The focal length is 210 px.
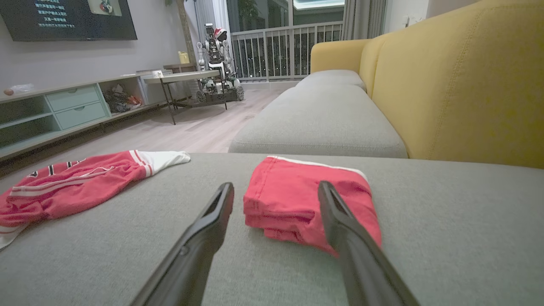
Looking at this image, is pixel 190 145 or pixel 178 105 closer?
pixel 190 145

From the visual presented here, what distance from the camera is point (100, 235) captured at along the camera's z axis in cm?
28.4

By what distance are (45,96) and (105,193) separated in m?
2.012

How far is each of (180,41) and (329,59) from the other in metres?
2.352

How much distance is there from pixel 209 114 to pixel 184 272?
2.637m

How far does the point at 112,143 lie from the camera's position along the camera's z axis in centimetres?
186.4

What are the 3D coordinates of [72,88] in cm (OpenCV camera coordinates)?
(-171.4, -70.5, 172.5)

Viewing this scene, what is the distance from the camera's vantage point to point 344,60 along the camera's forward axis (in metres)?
2.537

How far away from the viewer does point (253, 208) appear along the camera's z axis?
0.233 meters

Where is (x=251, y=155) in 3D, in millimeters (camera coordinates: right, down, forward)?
(-48, -34, 490)

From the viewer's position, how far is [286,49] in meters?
3.710

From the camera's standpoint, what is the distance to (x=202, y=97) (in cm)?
297.3

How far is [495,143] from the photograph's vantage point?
1.532 feet

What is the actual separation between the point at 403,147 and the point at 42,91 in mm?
2411

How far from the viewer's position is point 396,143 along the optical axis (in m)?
0.605

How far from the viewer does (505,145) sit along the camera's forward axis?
1.519 feet

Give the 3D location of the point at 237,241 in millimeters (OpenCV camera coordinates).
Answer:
(-42, 86, 252)

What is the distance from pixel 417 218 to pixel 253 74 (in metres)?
4.339

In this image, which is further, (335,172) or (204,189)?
(204,189)

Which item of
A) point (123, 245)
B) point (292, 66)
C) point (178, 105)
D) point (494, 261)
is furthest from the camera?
point (292, 66)

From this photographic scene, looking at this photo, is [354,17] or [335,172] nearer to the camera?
[335,172]

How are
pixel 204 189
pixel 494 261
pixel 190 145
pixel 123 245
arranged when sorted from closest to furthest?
pixel 494 261 → pixel 123 245 → pixel 204 189 → pixel 190 145

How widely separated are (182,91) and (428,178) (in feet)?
11.945
